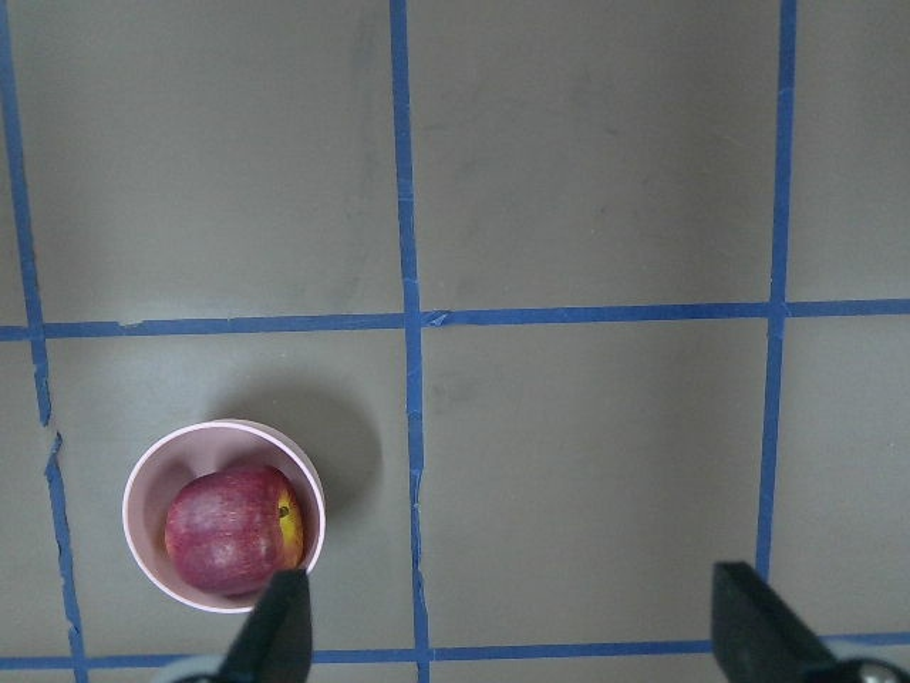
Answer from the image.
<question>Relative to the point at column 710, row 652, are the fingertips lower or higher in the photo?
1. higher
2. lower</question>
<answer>1. higher</answer>
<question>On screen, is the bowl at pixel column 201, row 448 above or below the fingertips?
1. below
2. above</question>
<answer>2. above</answer>
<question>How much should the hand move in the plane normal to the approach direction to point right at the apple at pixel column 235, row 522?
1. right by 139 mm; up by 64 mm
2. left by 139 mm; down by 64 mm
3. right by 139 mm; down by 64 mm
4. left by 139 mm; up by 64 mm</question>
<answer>2. left by 139 mm; down by 64 mm</answer>
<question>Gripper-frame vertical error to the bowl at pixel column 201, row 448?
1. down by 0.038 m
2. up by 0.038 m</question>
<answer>1. down by 0.038 m</answer>
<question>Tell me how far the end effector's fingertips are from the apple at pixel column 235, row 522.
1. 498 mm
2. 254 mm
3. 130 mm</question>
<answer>2. 254 mm</answer>
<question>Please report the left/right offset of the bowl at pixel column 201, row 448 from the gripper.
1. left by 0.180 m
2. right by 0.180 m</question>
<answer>1. left by 0.180 m</answer>
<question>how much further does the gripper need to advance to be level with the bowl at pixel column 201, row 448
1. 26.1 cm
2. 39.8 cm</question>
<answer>1. 26.1 cm</answer>
